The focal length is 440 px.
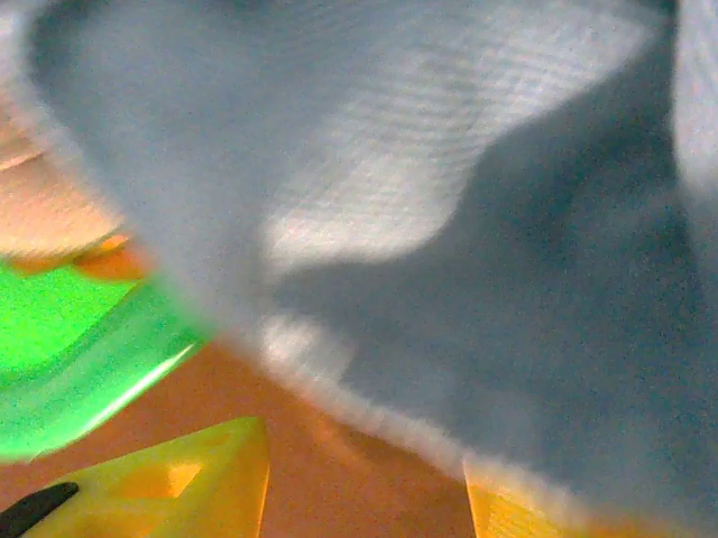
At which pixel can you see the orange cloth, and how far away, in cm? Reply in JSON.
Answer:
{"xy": [359, 450], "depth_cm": 17.8}

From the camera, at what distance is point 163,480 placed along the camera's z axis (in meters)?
0.072

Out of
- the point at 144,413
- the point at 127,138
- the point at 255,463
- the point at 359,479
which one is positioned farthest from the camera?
the point at 144,413

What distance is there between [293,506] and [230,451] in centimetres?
13.9

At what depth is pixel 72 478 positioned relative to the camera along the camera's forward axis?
0.220 feet

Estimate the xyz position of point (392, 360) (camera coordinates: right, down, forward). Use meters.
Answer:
(0.004, 0.012, 0.060)

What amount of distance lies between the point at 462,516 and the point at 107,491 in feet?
0.478

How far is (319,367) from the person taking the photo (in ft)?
0.191

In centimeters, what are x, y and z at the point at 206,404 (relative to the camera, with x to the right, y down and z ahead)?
(-6.9, 6.0, 19.6)

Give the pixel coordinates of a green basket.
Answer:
(79,346)

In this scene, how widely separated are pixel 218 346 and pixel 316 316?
5.61 inches

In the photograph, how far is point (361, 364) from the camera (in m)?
0.059

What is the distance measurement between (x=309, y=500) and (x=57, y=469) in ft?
0.473

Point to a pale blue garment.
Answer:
(449,168)

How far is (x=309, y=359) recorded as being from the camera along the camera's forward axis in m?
0.058

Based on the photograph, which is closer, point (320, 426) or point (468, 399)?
point (468, 399)

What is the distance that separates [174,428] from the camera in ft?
0.668

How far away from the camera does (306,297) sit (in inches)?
2.36

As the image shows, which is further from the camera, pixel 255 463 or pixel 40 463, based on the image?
pixel 40 463

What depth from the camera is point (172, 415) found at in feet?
0.664
